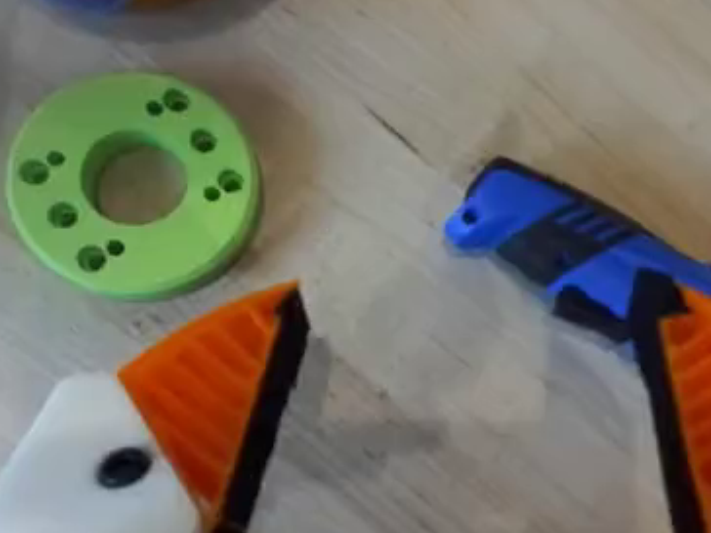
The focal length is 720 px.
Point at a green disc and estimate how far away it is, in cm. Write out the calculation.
Position in the image: (118, 114)
Endpoints: (133, 75), (133, 297)
Apparent size = 297 - 75 = 222 px
Real size ≈ 9.0 cm
Depth = focal length · real size / apparent size = 720 · 9.0 / 222 = 29.2 cm
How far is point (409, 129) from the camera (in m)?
0.329
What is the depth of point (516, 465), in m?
0.301
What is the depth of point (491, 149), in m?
0.336
